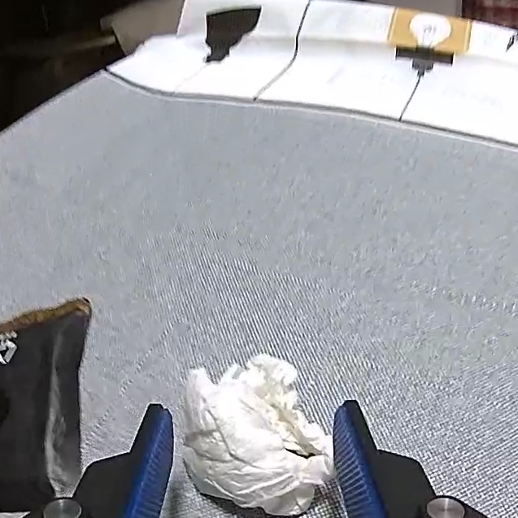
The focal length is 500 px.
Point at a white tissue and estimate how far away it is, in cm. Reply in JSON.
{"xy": [253, 452], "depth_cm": 12.4}
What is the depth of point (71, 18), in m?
0.481
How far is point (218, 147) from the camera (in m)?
0.270
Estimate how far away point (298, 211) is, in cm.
22.1
